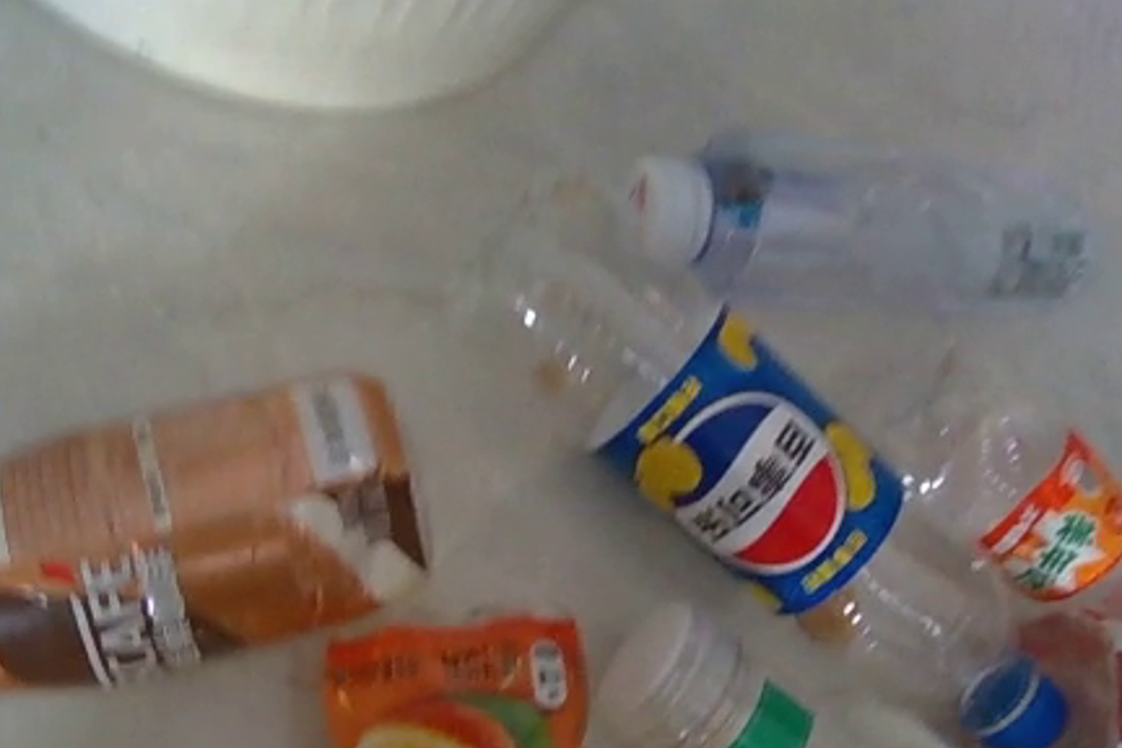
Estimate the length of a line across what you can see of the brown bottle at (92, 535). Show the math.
True span ≈ 5.3 cm
Edge pixels: (67, 434), (127, 673)
Span in the image = √((127 − 67)² + (673 − 434)²) = 246 px
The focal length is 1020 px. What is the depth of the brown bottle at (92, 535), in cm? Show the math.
Depth = focal length × true span / span in the image = 1020 × 5.3 / 246 = 22.0 cm
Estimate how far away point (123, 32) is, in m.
0.275
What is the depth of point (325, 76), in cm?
28.8
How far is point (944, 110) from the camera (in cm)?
43.1
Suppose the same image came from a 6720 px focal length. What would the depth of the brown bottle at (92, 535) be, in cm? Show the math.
Depth = focal length × true span / span in the image = 6720 × 5.3 / 246 = 144.8 cm
